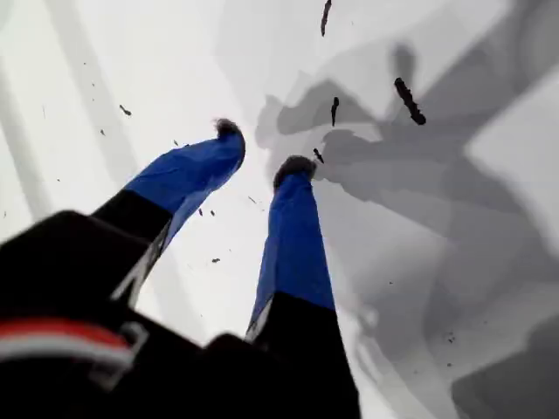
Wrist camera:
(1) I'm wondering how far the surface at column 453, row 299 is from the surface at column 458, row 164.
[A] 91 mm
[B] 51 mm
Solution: B
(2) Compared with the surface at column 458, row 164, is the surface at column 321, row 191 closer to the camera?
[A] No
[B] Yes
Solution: A
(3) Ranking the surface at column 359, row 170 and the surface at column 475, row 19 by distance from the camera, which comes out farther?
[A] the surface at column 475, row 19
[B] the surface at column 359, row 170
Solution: B
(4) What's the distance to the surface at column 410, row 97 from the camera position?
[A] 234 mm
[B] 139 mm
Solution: B
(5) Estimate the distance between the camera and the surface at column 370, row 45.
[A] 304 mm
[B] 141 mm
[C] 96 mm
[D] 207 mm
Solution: B
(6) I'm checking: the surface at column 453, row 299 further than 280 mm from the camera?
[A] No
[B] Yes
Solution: A
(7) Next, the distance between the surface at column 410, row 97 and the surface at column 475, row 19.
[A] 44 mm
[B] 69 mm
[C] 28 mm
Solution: C
